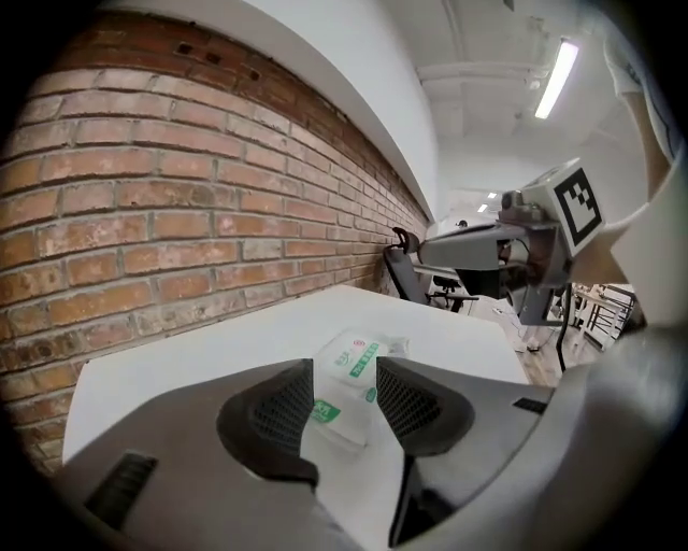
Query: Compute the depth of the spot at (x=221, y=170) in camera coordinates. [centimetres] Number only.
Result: 25.5
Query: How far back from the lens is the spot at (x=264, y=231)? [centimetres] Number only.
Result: 37.6
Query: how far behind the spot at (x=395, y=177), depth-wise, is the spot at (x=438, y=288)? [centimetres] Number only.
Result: 180.8
